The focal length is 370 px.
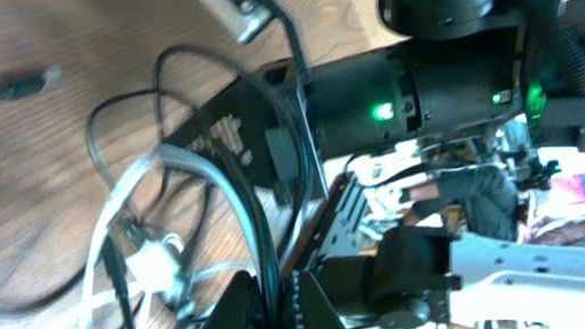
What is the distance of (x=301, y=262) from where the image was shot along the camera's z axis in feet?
1.399

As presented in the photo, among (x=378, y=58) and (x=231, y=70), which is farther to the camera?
(x=231, y=70)

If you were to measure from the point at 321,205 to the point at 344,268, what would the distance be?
13.4 centimetres

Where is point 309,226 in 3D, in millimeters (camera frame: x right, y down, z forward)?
(21, 78, 478)

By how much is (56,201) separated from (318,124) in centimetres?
17.9

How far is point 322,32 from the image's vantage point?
0.638 meters

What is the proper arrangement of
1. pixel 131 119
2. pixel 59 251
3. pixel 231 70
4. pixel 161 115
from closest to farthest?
pixel 59 251, pixel 131 119, pixel 161 115, pixel 231 70

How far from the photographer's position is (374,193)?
2.062 ft

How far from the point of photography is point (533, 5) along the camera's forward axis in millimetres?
163

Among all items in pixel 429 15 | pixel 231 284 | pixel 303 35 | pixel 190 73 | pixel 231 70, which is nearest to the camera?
pixel 231 284

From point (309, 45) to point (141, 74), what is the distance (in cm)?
33.6

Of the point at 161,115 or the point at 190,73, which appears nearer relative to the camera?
the point at 161,115

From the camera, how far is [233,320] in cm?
6.7

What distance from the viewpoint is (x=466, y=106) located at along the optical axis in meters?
0.191

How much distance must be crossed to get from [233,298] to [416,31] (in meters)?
0.151

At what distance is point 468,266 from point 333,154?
190mm

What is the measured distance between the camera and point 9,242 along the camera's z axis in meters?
0.211

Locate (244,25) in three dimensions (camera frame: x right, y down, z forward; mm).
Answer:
(-25, -71, 189)

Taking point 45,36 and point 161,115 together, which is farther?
point 161,115

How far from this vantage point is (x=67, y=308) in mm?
229

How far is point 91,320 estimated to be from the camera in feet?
0.788

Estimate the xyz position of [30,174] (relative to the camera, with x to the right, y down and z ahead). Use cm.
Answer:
(-16.5, 0.6, 22.7)
